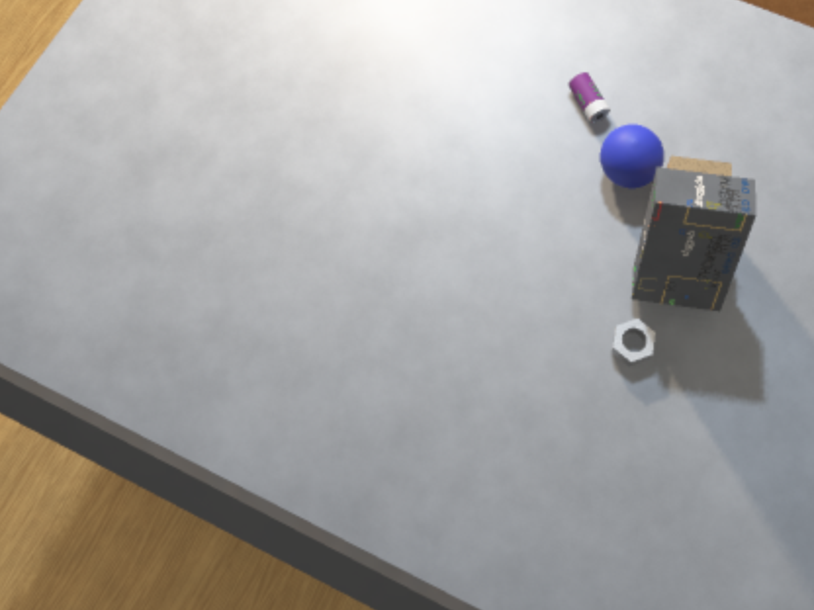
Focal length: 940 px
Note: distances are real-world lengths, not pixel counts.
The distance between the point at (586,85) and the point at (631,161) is 120 millimeters.
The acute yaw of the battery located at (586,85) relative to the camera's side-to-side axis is 66°.
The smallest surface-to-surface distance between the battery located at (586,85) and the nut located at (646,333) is 227 millimeters.
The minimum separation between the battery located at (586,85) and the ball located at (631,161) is 33 millimeters.
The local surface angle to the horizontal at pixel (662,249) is 71°.
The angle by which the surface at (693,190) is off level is 19°.
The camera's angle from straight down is 18°.
